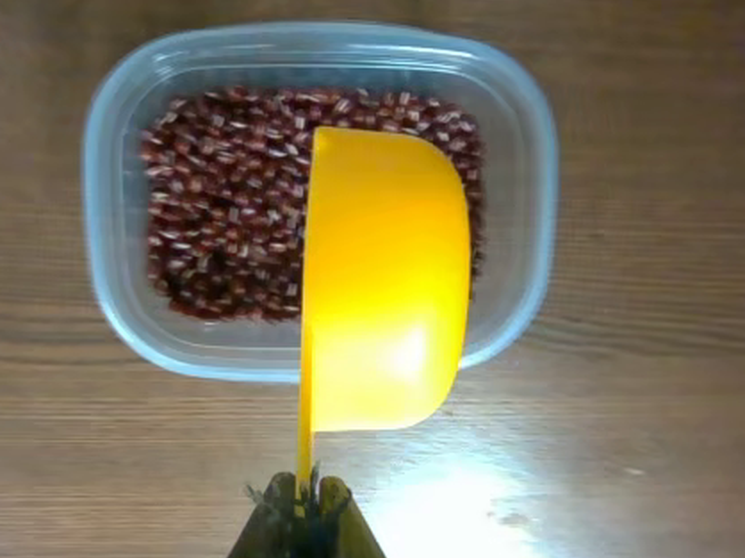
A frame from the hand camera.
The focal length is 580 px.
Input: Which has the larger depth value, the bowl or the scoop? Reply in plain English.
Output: The farther one is the bowl.
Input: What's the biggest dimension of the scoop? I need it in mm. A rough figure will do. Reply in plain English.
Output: I'd say 58 mm.
